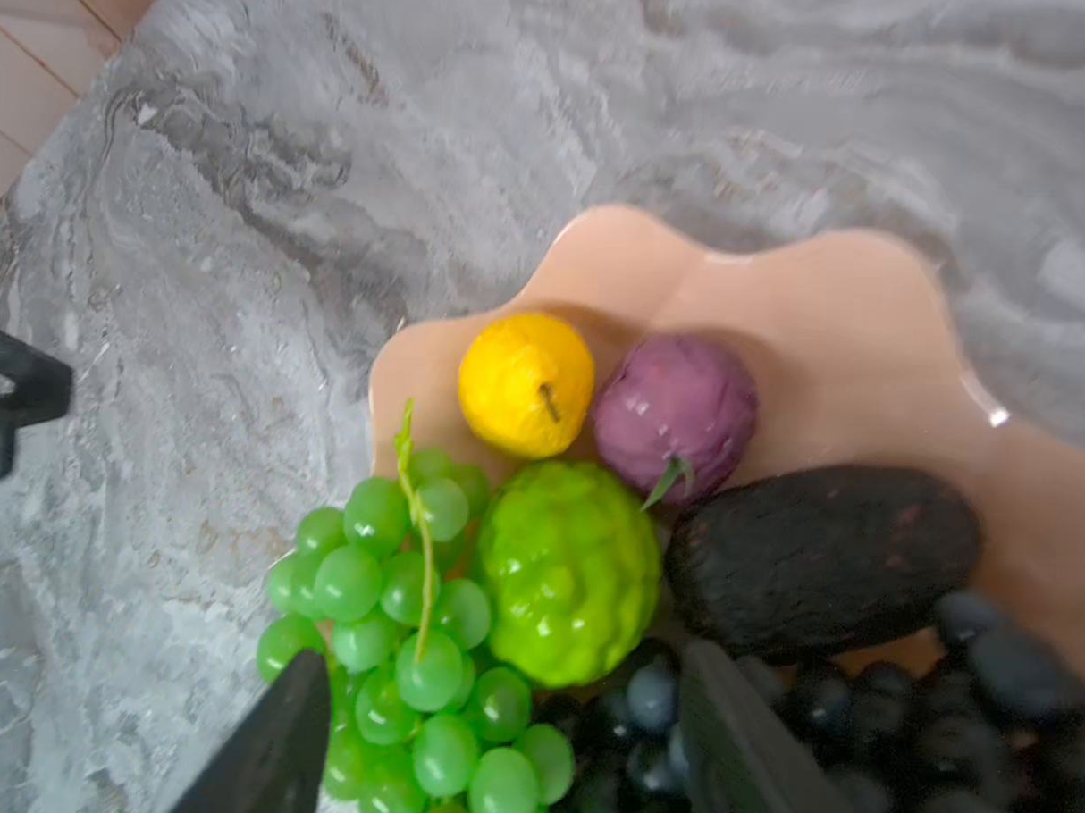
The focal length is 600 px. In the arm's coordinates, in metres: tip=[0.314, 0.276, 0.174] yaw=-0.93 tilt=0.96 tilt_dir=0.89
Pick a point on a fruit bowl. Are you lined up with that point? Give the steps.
Fruit bowl: at (828, 309)
Spot straight below the gripper: (601, 662)
Error right in the picture ~ 0.085 m
Error up in the picture ~ 0.102 m
Picture right, in the arm's axes = (cos(yaw), sin(yaw)) = (cos(-0.93), sin(-0.93)) = (0.598, -0.802)
Picture up, in the arm's axes = (-sin(yaw), cos(yaw)) = (0.802, 0.598)
Move = error right * picture right + error up * picture up = 0.085 * (0.598, -0.802) + 0.102 * (0.802, 0.598) = (0.133, -0.007) m
New position = tip + move = (0.314, 0.276) + (0.133, -0.007) = (0.447, 0.269) m
Length of the move = sqrt(0.133**2 + (-0.007)**2) = 0.133 m
Lined up (within 0.02 m)? 0.133 >= 0.02, so no
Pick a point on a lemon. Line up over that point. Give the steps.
Lemon: at (525, 380)
Spot straight below the gripper: (601, 662)
Error right in the picture ~ -0.017 m
Error up in the picture ~ 0.079 m
Picture right, in the arm's axes = (cos(yaw), sin(yaw)) = (cos(-0.93), sin(-0.93)) = (0.598, -0.802)
Picture up, in the arm's axes = (-sin(yaw), cos(yaw)) = (0.802, 0.598)
Move = error right * picture right + error up * picture up = -0.017 * (0.598, -0.802) + 0.079 * (0.802, 0.598) = (0.053, 0.061) m
New position = tip + move = (0.314, 0.276) + (0.053, 0.061) = (0.367, 0.337) m
Length of the move = sqrt(0.053**2 + 0.061**2) = 0.081 m
Lined up before moving (within 0.02 m)? 0.081 >= 0.02, so no
